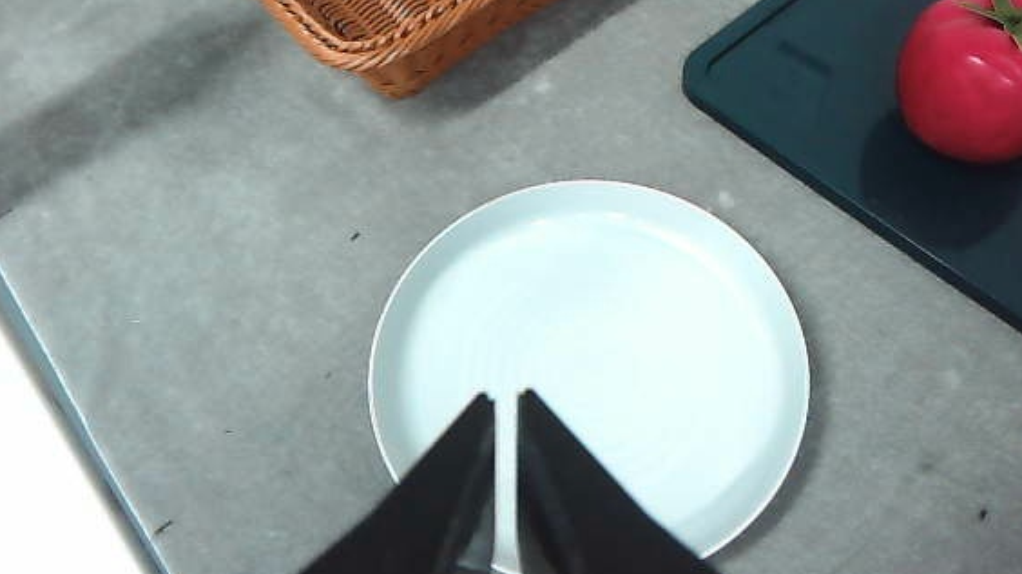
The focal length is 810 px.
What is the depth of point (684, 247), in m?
0.386
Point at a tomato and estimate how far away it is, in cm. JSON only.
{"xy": [984, 53], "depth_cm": 34.6}
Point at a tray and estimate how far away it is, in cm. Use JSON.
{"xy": [796, 75], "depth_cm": 43.8}
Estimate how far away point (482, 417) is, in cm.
11.3
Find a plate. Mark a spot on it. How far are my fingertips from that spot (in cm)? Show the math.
Where the fingertips would meet: pixel (508, 418), depth ≈ 12.3 cm
Plate: pixel (609, 297), depth ≈ 37.9 cm
Forward = object depth - fingertip depth = 37.9 - 12.3 = 25.6 cm
Right of the fingertips ≈ 4.9 cm
Down from the fingertips ≈ 0.6 cm
Distance = sqrt(forward^2 + right^2 + down^2) = sqrt(25.6^2 + 4.9^2 + 0.6^2) = 26.1 cm
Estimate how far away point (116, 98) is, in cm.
50.7
